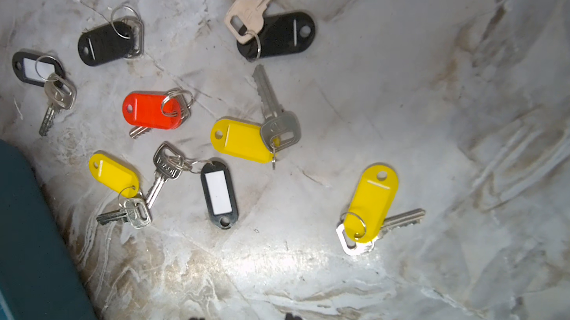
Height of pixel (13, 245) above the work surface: 5 centimeters
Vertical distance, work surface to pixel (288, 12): 0 centimeters
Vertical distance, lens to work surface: 18 centimeters
